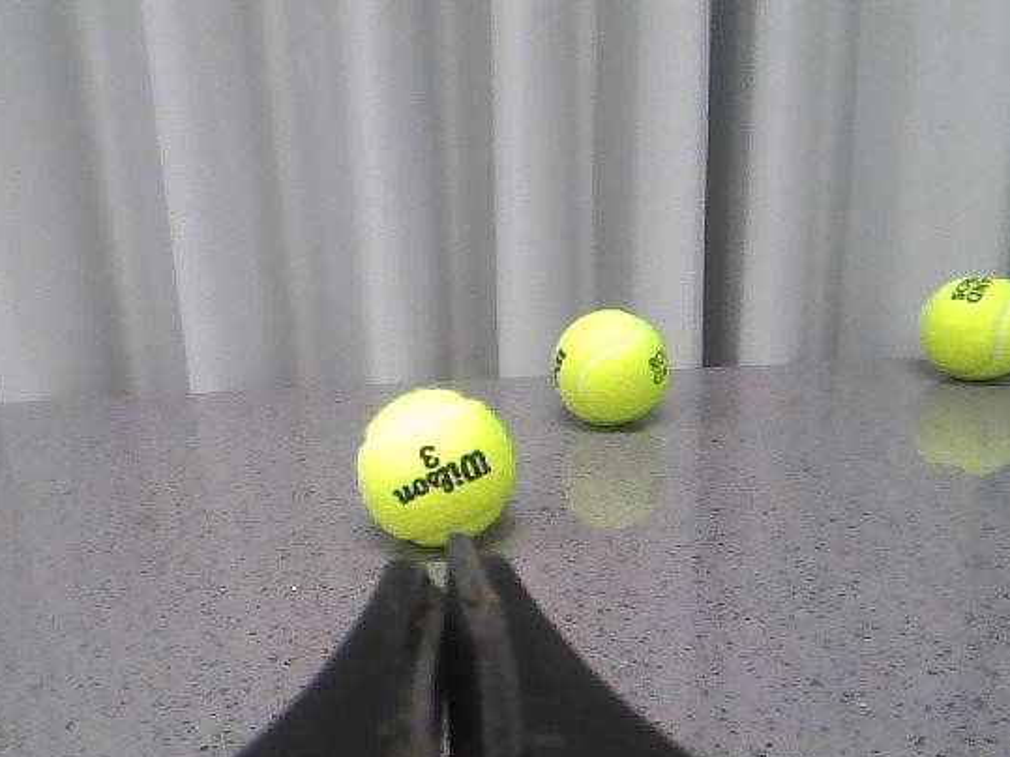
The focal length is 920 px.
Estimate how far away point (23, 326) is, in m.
0.671
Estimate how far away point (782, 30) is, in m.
0.609
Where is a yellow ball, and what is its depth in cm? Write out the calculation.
Pixel: (437, 454)
Edge pixels: (410, 541), (462, 396)
Size in pixels = sqrt((462 - 410)^2 + (541 - 396)^2) = 154 px
Physical size ≈ 6.5 cm
Distance from the camera = focal length * physical size / size in pixels = 920 * 6.5 / 154 = 38.8 cm
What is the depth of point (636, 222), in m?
0.662
